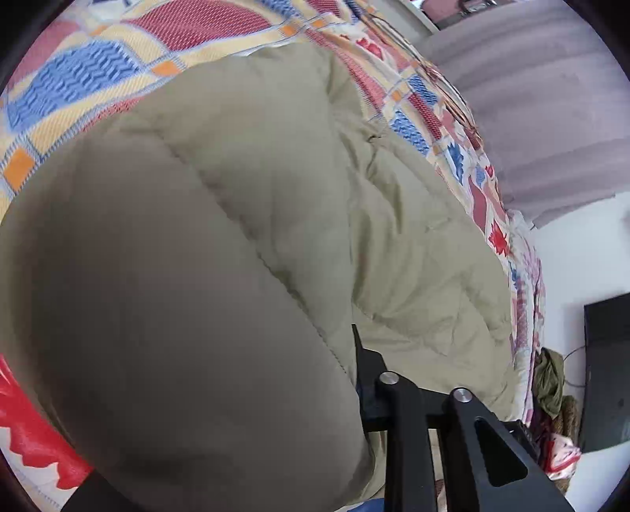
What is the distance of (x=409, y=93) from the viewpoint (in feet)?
0.994

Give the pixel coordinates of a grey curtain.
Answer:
(543, 98)

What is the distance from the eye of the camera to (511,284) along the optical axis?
64.2cm

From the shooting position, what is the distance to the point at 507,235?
1.954 ft

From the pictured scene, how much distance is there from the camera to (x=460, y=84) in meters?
0.549

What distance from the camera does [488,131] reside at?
25.92 inches

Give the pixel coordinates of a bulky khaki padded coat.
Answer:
(244, 220)

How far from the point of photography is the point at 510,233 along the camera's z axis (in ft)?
2.712

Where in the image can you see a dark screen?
(606,373)

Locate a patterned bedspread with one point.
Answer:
(79, 91)

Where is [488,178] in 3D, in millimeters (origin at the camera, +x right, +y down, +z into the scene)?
(550, -292, 602)

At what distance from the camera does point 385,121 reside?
27.0cm

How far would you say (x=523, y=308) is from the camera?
653mm

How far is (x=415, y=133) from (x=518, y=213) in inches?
38.53

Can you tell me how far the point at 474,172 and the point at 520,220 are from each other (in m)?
0.637

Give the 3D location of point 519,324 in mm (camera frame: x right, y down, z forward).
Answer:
(731, 199, 635)
